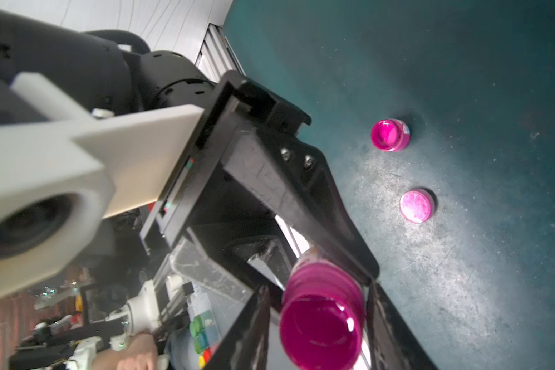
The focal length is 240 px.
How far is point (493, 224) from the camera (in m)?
0.22
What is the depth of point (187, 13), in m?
0.50
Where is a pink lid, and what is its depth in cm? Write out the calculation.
Location: (417, 205)
Endpoints: (402, 213), (432, 198)
Size in the image = √((432 − 402)² + (213 − 198)²) = 34 px
Physical size ≈ 3.5 cm
Depth = focal length × physical size ÷ size in the image = 240 × 3.5 ÷ 34 = 24.7 cm
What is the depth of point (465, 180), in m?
0.23
